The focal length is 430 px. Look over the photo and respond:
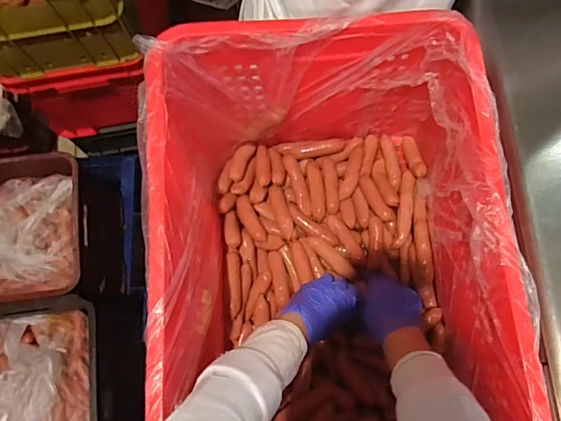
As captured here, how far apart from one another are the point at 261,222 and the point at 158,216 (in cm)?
22.5

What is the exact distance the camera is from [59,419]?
3.331 feet

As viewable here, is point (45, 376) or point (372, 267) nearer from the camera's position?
point (372, 267)

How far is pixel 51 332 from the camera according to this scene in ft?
3.753

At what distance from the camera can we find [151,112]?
1.540 feet

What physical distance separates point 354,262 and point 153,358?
0.328m

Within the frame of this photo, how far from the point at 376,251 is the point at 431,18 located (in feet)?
1.011

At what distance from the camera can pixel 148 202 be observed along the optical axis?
44.2cm

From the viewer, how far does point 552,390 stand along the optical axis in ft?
1.232

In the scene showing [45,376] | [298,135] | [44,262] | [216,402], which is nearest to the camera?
[216,402]

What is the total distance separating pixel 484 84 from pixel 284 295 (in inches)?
14.22

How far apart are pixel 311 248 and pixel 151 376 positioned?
1.021 ft

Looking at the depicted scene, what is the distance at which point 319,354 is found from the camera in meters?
0.568

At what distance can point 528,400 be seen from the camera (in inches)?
13.49

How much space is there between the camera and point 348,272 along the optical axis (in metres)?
0.623

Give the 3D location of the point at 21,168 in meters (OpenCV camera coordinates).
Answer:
(-0.689, -0.101, 1.292)

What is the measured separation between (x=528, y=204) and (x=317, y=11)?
367 mm

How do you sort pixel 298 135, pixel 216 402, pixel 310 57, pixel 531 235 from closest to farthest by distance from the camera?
pixel 216 402 → pixel 531 235 → pixel 310 57 → pixel 298 135

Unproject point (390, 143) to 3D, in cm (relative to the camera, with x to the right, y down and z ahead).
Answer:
(18.1, -10.5, 69.0)

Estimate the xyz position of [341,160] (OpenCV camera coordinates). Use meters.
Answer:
(0.101, -0.076, 0.682)

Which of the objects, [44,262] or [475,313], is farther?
[44,262]

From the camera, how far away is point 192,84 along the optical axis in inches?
21.08

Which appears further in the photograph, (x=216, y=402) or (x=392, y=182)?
(x=392, y=182)
